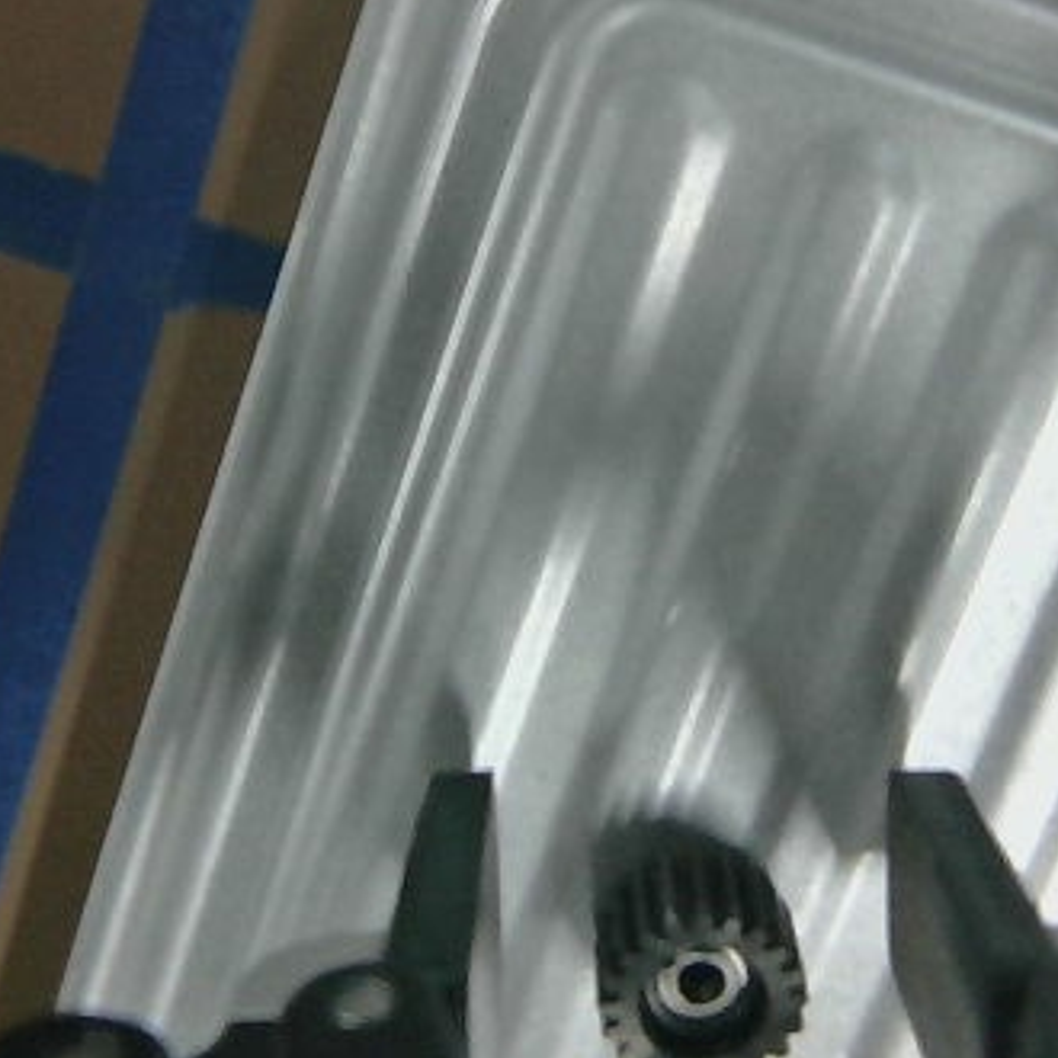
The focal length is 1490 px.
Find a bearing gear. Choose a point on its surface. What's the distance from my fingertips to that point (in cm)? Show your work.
Where the fingertips would meet: pixel (690, 860), depth ≈ 16.0 cm
Bearing gear: pixel (697, 963), depth ≈ 15.7 cm
Ahead = object depth − fingertip depth = 15.7 − 16.0 = -0.3 cm
Right of the fingertips ≈ 0.1 cm
Down from the fingertips ≈ 1.0 cm
Straight-line distance = √(ahead² + right² + down²) = √((-0.3)² + 0.1² + 1.0²) = 1.0 cm
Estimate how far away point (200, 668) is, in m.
0.154
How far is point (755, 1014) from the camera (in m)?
0.152
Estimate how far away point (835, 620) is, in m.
0.155
